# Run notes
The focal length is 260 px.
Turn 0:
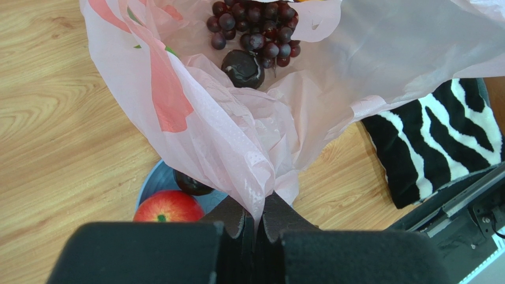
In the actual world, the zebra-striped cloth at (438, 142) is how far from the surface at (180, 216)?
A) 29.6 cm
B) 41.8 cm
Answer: B)
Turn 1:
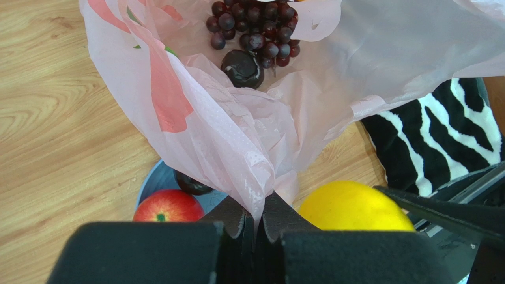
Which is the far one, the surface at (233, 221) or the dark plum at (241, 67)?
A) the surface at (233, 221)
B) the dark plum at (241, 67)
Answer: B)
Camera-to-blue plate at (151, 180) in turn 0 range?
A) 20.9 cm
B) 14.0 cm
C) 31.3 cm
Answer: C)
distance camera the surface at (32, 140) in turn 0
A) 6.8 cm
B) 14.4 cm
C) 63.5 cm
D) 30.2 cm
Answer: D)
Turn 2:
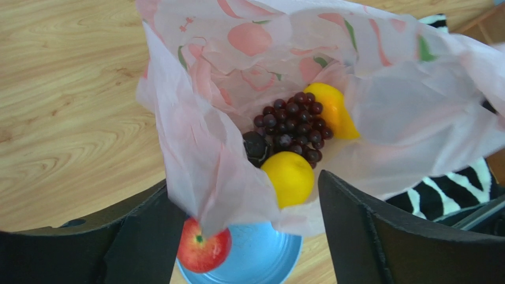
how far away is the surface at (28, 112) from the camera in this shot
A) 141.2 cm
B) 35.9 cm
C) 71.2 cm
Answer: B)
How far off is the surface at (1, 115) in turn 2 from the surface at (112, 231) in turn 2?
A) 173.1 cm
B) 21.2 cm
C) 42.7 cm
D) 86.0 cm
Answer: C)
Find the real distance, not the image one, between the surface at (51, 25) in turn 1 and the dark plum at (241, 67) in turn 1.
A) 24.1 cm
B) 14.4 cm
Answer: A)
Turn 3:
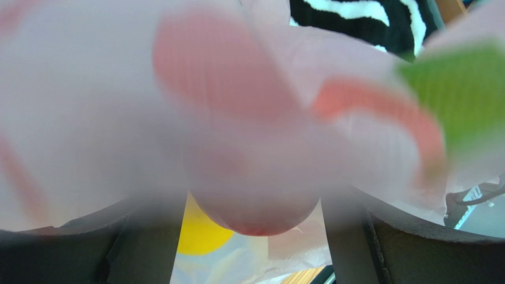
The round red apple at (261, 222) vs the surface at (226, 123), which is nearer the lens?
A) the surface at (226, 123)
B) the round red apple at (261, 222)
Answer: B)
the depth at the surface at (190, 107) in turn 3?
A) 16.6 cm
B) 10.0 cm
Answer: A)
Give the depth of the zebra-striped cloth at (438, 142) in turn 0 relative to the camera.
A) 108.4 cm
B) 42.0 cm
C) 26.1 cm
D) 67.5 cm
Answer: B)
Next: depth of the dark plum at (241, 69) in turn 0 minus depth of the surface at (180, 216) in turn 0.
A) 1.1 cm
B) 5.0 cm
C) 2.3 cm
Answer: B)
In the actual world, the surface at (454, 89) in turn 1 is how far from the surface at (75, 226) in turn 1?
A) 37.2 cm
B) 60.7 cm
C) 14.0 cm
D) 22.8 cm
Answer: B)
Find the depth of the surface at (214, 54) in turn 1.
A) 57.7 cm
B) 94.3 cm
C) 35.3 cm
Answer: C)
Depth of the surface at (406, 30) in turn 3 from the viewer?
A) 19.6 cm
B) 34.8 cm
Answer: B)
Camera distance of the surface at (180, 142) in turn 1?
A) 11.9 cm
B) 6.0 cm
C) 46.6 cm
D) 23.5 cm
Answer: A)
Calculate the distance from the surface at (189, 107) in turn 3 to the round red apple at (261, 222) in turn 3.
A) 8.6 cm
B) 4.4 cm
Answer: A)
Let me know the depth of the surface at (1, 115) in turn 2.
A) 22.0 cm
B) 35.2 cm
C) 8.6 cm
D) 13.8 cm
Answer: B)
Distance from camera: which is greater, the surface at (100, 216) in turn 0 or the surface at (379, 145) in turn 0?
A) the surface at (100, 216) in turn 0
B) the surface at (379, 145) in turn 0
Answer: B)
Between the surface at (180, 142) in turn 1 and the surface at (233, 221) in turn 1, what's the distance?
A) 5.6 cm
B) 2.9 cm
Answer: A)
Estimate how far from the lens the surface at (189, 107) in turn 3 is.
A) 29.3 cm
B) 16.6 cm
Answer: B)
